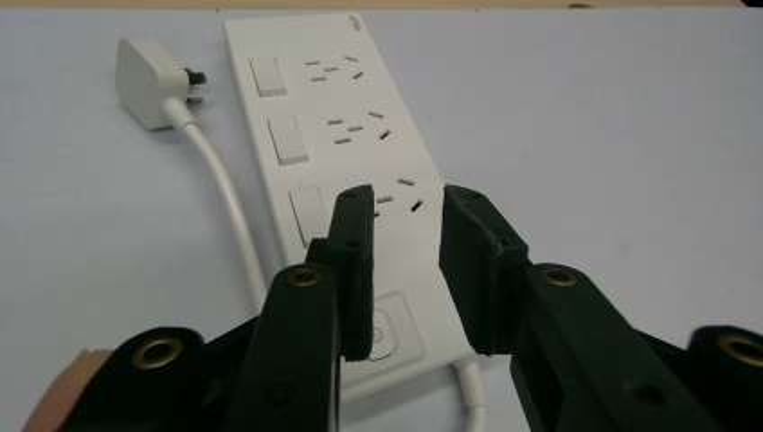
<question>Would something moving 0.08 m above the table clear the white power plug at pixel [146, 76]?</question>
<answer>yes</answer>
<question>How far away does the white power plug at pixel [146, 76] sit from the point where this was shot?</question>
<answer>approximately 0.188 m</answer>
